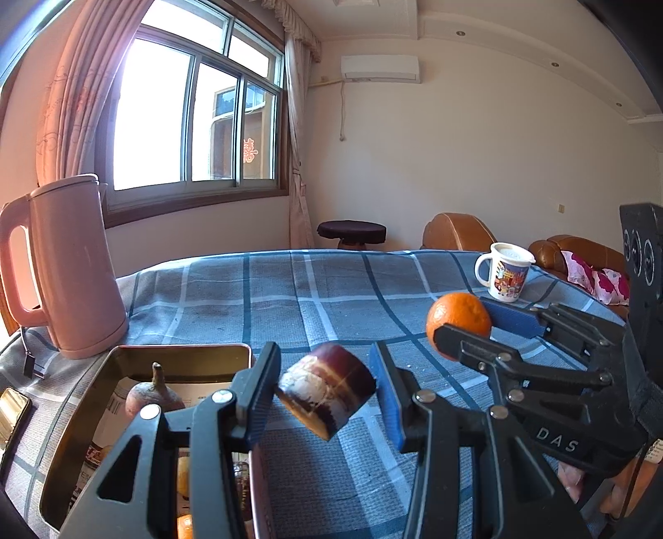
A string stretched from point (162,154) to point (238,227) would measure 0.78 m.
The distance of point (144,199) from point (437,136) is about 2.46 m.
The additional distance from the camera to point (434,150), beyond point (132,142), is 1.25 m.
The z-distance from the camera to point (144,199) is 0.96 m.
The nearer to the camera, of point (375,107) and point (238,227), is point (238,227).
